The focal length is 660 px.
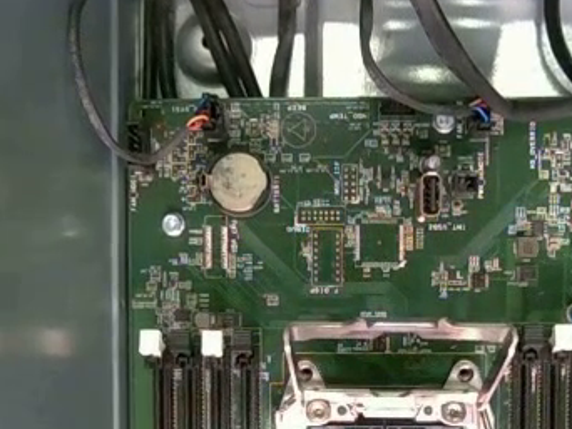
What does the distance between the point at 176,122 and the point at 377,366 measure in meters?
0.111

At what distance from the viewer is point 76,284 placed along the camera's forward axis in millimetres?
202

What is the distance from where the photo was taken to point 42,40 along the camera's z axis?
18.7 centimetres

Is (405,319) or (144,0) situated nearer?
(405,319)

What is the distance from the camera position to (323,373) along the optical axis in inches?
8.94

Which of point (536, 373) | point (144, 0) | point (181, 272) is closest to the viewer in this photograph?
point (536, 373)

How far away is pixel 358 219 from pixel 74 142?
94 millimetres

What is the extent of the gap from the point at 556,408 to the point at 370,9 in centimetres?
15.0

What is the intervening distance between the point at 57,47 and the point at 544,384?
7.28 inches

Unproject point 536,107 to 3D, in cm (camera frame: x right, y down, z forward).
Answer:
(8.3, -3.5, 21.7)

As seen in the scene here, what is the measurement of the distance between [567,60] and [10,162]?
0.596 ft

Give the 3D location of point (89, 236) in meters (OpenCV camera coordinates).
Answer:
(-0.061, 0.007, 0.213)

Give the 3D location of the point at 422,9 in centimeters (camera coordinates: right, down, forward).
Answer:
(3.4, -5.1, 17.0)

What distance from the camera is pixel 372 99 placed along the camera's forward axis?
234mm

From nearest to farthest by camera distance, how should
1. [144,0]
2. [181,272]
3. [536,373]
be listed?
[536,373], [181,272], [144,0]

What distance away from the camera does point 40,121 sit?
18.3 centimetres

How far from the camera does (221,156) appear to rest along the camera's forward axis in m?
0.236

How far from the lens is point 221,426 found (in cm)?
22.7

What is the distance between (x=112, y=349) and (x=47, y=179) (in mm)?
70

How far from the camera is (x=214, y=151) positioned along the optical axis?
238 mm

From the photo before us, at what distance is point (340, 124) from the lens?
0.234m

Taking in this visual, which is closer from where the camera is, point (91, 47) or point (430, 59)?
point (91, 47)

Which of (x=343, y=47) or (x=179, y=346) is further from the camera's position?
(x=343, y=47)
